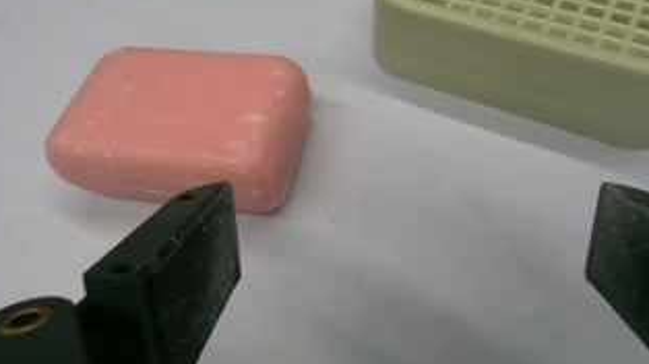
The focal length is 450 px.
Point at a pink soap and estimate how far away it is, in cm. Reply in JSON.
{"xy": [182, 120], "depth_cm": 14.0}
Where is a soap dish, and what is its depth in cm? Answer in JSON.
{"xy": [511, 52], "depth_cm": 15.0}
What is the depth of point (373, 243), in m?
0.14
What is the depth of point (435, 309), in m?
0.13
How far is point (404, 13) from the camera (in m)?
0.16
